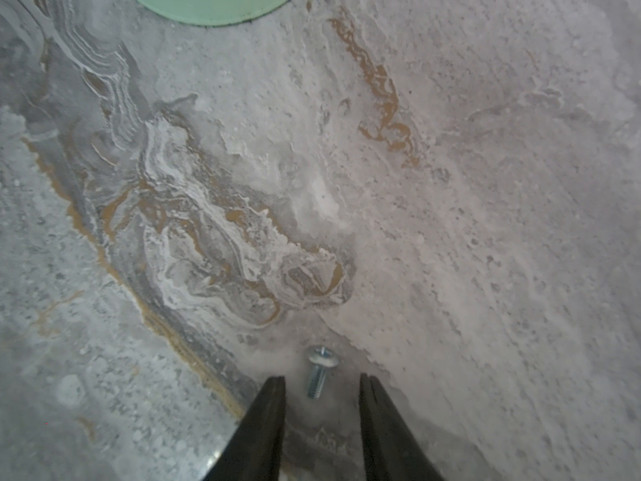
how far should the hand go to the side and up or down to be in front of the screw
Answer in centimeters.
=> 0.1 centimetres to the left and 0.6 centimetres up to line up with the screw.
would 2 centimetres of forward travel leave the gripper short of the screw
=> no
